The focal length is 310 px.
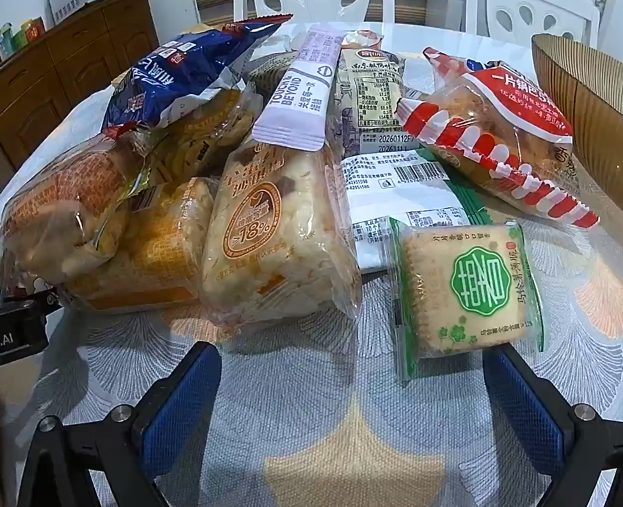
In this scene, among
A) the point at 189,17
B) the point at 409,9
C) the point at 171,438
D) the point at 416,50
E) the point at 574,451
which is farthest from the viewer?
the point at 189,17

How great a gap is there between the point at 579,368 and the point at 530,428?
0.183 ft

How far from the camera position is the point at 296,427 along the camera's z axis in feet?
0.304

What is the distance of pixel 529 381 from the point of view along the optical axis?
0.218 feet

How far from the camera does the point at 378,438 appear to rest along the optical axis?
87mm

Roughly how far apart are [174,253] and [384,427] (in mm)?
93

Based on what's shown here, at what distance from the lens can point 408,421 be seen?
0.088m

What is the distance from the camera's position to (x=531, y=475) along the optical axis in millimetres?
65

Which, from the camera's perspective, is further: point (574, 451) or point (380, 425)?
point (380, 425)

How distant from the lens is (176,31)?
1364mm

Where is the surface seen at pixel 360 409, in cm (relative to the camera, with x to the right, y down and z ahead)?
(1.5, 5.2, 9.4)

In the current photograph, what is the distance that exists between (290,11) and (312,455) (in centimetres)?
74.0

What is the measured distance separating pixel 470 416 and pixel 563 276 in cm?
8.3

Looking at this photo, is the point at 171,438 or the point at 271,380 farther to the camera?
the point at 271,380

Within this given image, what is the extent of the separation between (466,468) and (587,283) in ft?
0.347

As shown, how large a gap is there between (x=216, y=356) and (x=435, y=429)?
0.078 metres

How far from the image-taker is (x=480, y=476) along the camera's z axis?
0.071 meters

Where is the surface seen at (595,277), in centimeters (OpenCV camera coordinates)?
(14.0, 1.2, 10.7)

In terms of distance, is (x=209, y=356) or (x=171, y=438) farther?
(x=209, y=356)

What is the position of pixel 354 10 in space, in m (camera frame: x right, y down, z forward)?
(0.074, -0.516, 0.510)

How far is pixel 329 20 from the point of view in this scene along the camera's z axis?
531mm

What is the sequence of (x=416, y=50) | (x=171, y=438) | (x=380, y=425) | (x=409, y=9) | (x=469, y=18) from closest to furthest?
(x=171, y=438), (x=380, y=425), (x=416, y=50), (x=469, y=18), (x=409, y=9)

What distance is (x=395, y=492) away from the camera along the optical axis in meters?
0.074
